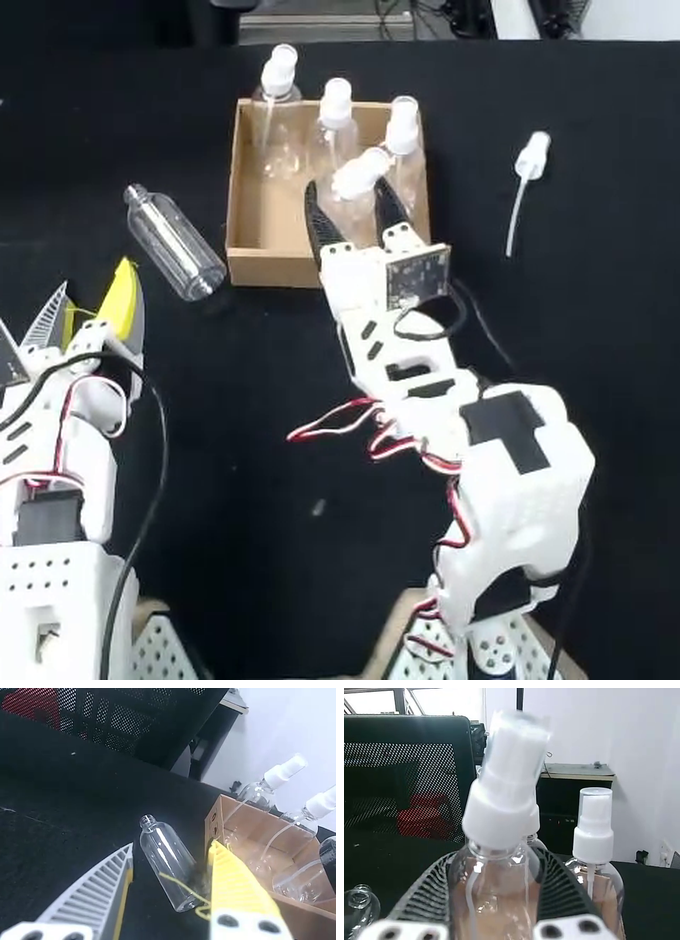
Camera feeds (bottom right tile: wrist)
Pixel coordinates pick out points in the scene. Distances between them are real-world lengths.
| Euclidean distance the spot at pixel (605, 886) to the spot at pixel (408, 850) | 10.7 in |
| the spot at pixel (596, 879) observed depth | 6.1 in |
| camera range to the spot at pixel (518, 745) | 3.3 in |
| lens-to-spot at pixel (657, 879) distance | 11.1 in |
